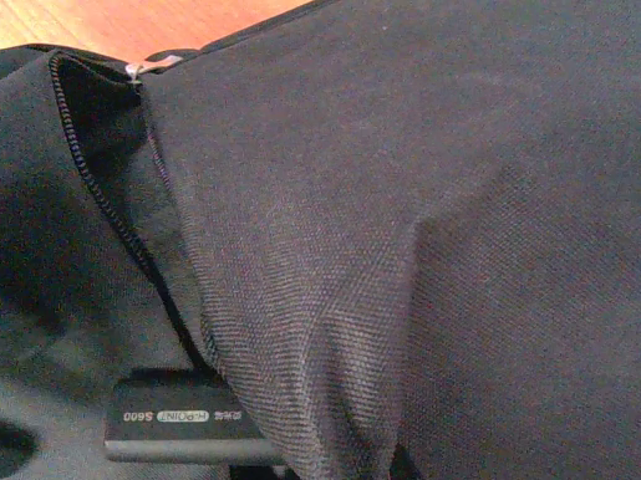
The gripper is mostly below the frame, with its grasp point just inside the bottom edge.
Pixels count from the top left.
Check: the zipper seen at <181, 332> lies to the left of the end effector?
yes
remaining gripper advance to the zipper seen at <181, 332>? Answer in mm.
65
